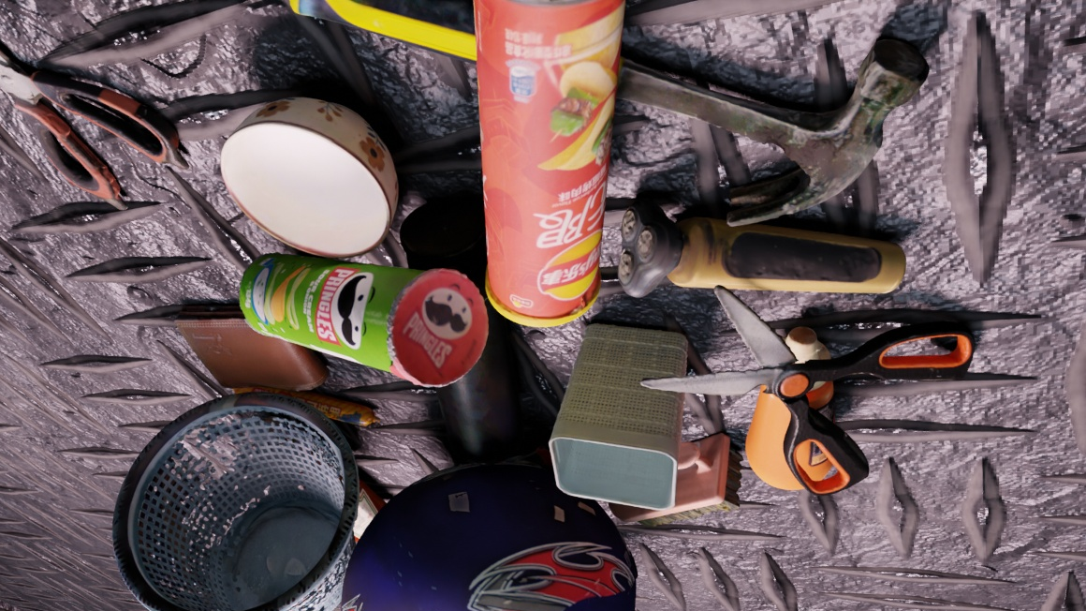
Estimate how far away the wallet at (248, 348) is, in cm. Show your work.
Opposite edges: (182, 306), (317, 387)
Physical size across the view ≈ 14.9 cm
Apparent size = √((317 − 182)² + (387 − 306)²) = 157 px
Focal length ≈ 860 px
Depth = focal length × physical size ÷ apparent size = 860 × 14.9 ÷ 157 = 81.6 cm
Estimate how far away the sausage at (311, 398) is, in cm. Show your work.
Opposite edges: (237, 388), (376, 423)
Physical size across the view ≈ 14.7 cm
Apparent size = √((376 − 237)² + (423 − 388)²) = 143 px
Depth = focal length × physical size ÷ apparent size = 860 × 14.7 ÷ 143 = 88.4 cm
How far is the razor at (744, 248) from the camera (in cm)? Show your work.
Opposite edges: (620, 256), (905, 256)
Physical size across the view ≈ 17.5 cm
Apparent size = 905 − 620 = 285 px
Depth = focal length × physical size ÷ apparent size = 860 × 17.5 ÷ 285 = 52.8 cm
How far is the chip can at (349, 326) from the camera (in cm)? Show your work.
Opposite edges: (239, 309), (487, 332)
Physical size across the view ≈ 17.4 cm
Apparent size = √((487 − 239)² + (332 − 309)²) = 249 px
Depth = focal length × physical size ÷ apparent size = 860 × 17.4 ÷ 249 = 60.1 cm
